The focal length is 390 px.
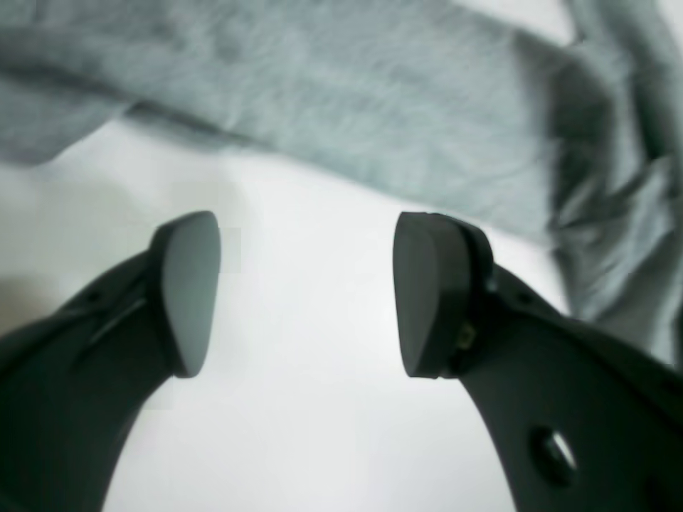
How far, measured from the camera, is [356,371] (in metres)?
0.178

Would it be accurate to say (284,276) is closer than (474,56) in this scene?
Yes

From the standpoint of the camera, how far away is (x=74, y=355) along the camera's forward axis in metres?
0.063

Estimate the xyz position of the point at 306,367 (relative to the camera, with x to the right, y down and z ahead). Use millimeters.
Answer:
(-16, 49, 170)

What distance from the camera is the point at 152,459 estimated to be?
141mm

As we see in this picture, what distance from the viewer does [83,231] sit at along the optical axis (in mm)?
150

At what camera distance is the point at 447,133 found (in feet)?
0.760

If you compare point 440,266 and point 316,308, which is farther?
point 316,308

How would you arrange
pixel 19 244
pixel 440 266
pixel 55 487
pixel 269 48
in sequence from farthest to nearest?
pixel 269 48, pixel 19 244, pixel 440 266, pixel 55 487

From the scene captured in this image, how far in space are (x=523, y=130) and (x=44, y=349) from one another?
273 mm

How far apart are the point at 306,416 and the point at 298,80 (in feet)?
0.544

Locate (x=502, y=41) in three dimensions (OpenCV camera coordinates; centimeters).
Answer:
(10.6, -14.2, 26.4)

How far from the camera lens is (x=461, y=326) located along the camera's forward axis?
0.085m

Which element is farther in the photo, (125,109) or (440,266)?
(125,109)

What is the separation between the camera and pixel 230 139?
0.602ft

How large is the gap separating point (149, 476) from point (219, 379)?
4.2cm

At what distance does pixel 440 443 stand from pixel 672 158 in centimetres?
26.5

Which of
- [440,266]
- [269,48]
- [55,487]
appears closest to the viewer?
[55,487]

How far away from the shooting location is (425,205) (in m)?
0.217

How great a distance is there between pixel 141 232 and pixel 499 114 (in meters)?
0.219

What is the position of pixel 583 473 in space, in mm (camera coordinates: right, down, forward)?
(39, 35, 64)

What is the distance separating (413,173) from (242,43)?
11.2cm

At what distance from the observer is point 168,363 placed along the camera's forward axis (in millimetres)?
90
